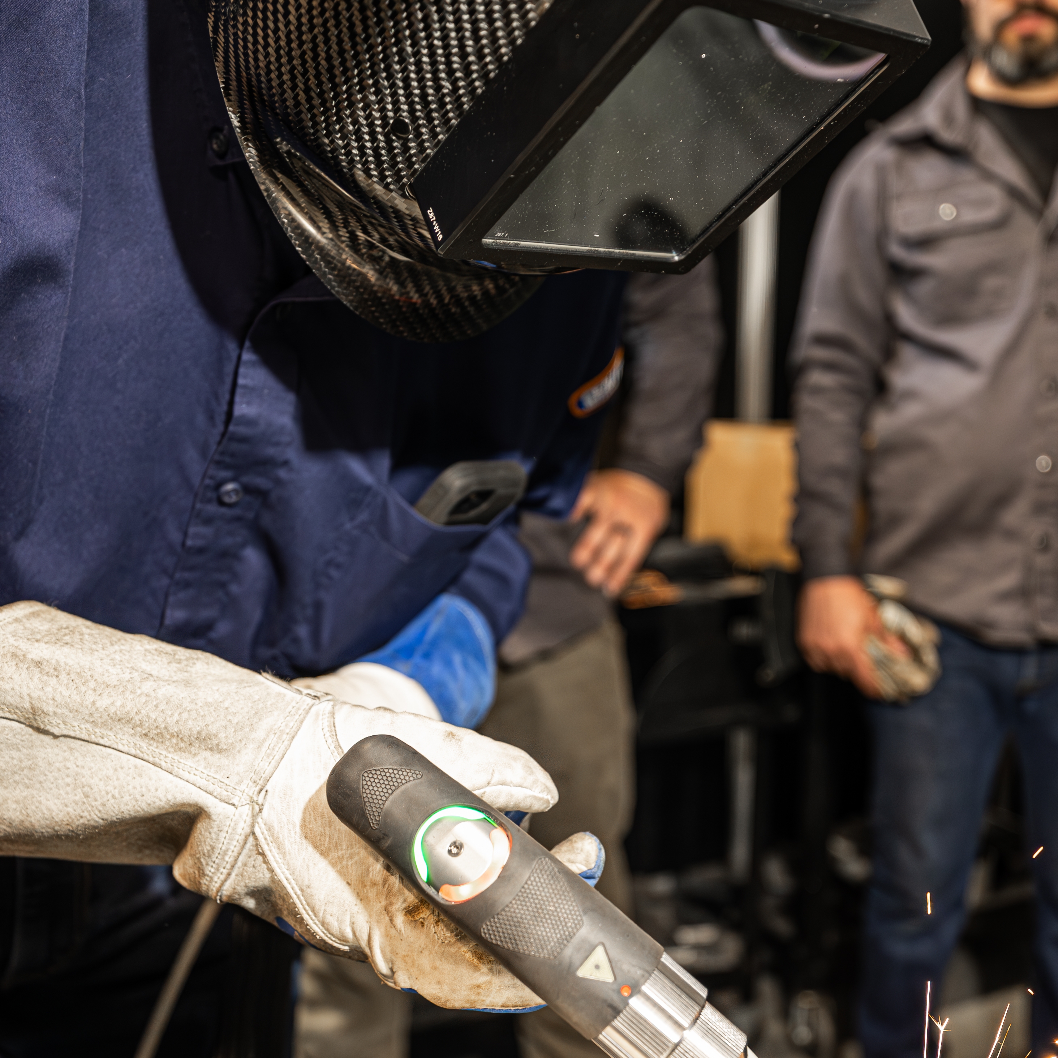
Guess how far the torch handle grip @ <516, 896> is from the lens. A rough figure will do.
655 millimetres
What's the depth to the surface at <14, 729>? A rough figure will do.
763 millimetres
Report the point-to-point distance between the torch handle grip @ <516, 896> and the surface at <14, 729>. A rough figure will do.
287 millimetres
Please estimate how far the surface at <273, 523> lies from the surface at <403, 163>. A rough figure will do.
297 millimetres
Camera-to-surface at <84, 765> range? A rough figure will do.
758 millimetres
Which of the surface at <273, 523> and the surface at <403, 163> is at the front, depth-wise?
the surface at <403, 163>
